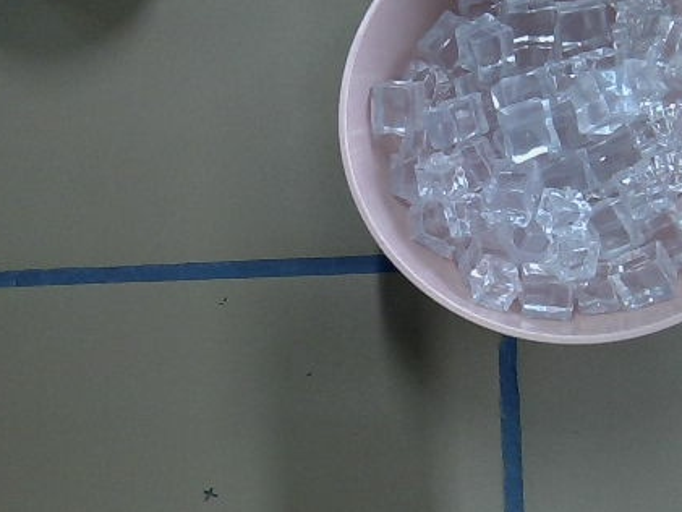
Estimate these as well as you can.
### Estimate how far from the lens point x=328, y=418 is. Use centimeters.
41.2 cm, roughly.

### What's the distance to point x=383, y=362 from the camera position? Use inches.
About 16.2 in.

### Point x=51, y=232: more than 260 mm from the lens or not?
yes

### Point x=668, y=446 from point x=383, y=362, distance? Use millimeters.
Straight line: 156 mm.

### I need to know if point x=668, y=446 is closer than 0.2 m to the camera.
no

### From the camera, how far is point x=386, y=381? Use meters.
That's 0.409 m.

